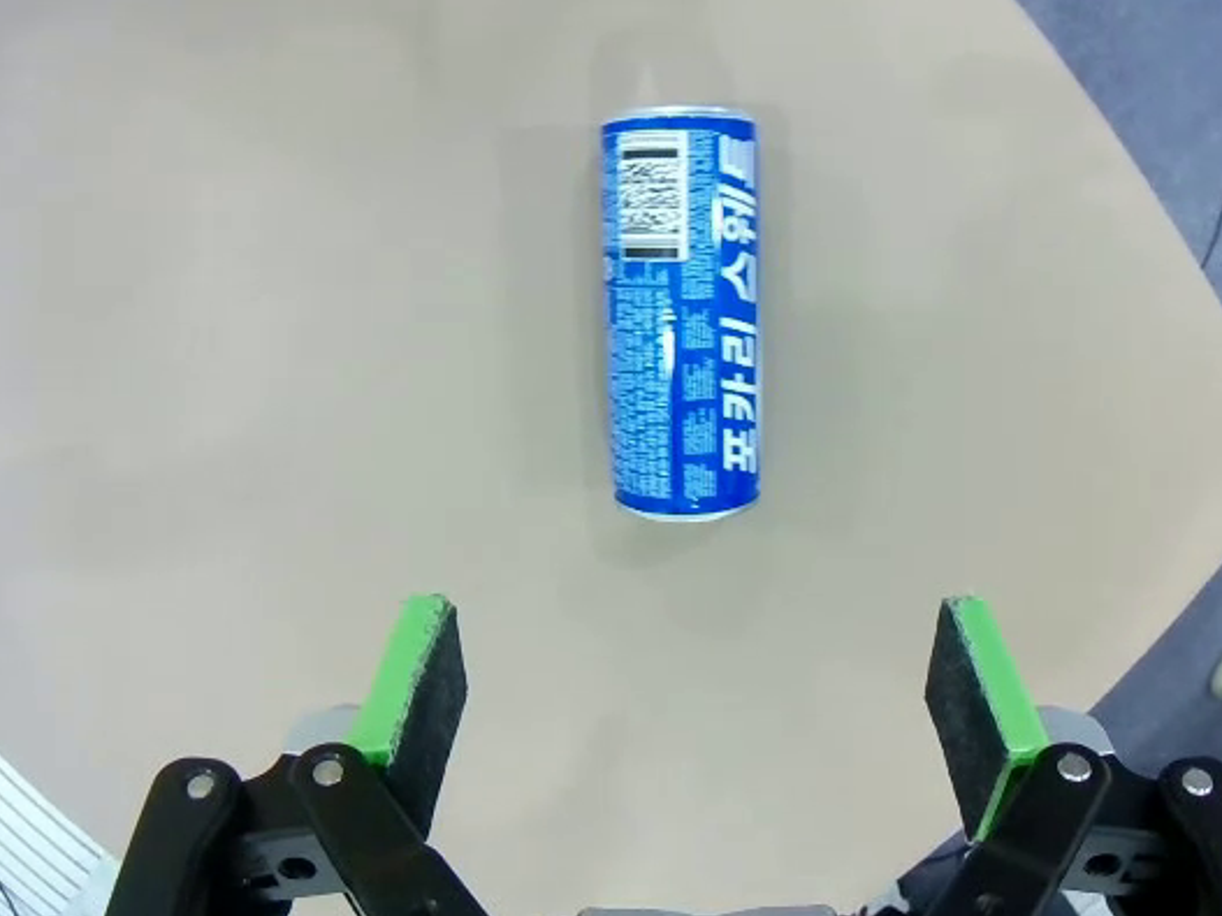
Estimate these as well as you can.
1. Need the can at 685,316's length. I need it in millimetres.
129 millimetres.
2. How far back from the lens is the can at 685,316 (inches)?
10 inches.
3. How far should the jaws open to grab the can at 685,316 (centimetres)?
5 centimetres.
